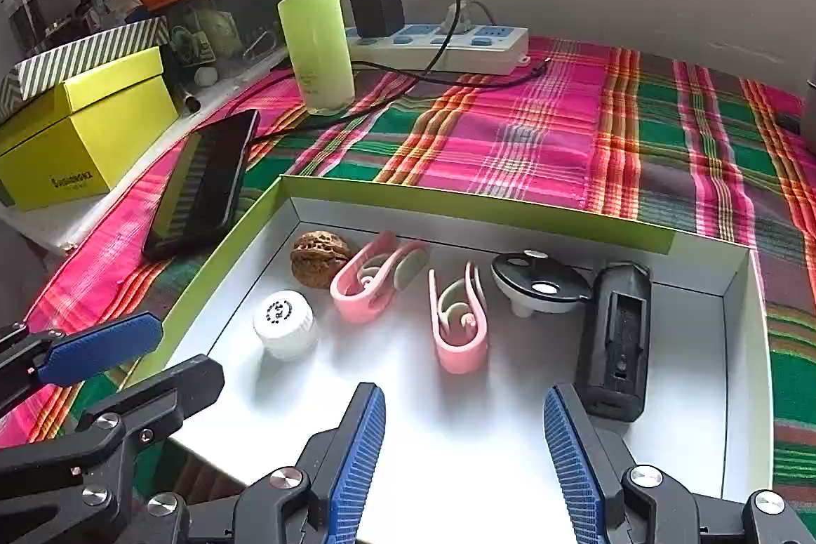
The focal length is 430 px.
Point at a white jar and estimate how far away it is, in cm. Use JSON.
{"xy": [285, 325], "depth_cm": 17.4}
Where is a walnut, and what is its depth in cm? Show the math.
Location: (318, 258)
Edge pixels: (299, 281), (334, 234)
Apparent size = √((334 − 299)² + (281 − 234)²) = 59 px
Actual size ≈ 2.8 cm
Depth = focal length × actual size / apparent size = 430 × 2.8 / 59 = 20.4 cm
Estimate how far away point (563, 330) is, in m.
0.182
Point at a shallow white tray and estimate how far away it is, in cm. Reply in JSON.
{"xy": [741, 349], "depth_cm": 15.0}
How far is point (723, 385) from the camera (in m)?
0.156
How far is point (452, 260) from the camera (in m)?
0.212
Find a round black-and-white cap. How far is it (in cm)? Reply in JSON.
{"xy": [538, 285], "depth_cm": 17.0}
